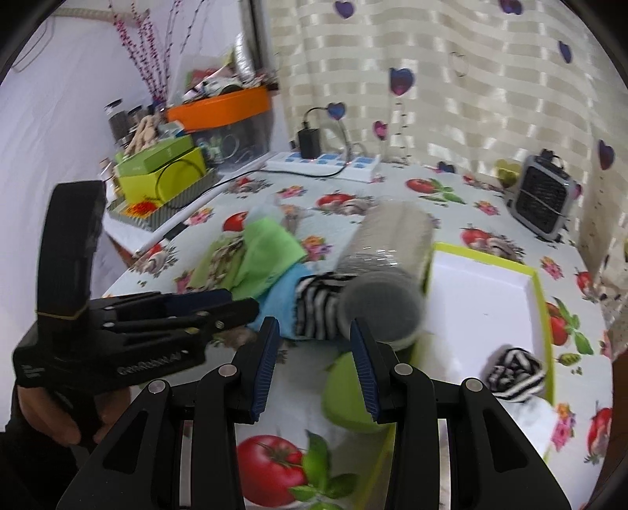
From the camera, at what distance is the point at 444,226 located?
33.0 centimetres

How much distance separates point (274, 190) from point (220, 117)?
0.247 m

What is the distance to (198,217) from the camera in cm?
42.8

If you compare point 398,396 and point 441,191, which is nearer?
point 398,396

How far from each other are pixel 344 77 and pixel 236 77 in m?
0.292

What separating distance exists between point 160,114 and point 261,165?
0.462 meters

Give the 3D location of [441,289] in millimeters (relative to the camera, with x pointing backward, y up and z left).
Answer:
(-244, -29, -145)

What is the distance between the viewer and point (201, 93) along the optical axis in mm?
427

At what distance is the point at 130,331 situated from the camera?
101 millimetres

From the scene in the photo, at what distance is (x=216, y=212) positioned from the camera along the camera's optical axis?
42.9cm

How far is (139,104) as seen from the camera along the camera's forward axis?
0.689m

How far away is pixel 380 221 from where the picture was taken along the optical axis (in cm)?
24.6

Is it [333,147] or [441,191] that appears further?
[333,147]

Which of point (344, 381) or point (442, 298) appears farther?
point (442, 298)

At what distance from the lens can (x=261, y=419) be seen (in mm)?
171

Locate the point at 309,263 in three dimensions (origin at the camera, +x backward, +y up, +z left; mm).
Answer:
(-301, -1, 4)

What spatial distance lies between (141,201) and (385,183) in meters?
0.597
